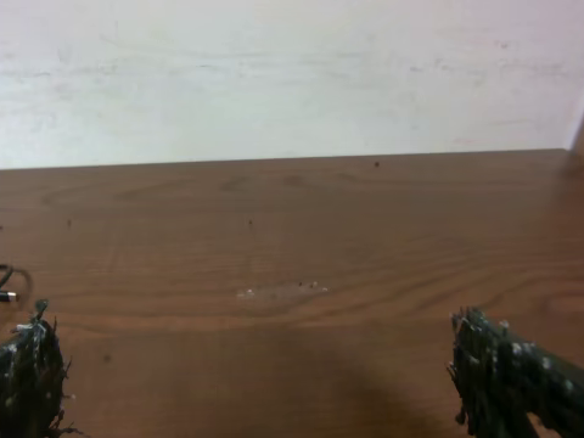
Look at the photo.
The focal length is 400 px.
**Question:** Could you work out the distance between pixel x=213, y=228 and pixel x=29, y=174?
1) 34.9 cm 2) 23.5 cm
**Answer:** 1

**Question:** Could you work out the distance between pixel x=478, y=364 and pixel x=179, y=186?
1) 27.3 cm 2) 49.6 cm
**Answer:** 2

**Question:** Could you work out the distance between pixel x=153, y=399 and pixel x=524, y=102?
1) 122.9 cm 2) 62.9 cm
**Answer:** 2

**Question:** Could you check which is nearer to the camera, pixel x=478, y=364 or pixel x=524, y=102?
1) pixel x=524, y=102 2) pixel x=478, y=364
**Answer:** 2

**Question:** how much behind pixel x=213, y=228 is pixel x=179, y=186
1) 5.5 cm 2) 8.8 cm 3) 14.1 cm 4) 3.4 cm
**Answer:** 2

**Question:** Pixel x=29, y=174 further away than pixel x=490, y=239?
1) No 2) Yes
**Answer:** 2

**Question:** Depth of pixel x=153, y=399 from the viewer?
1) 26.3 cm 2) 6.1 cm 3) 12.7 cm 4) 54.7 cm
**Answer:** 1

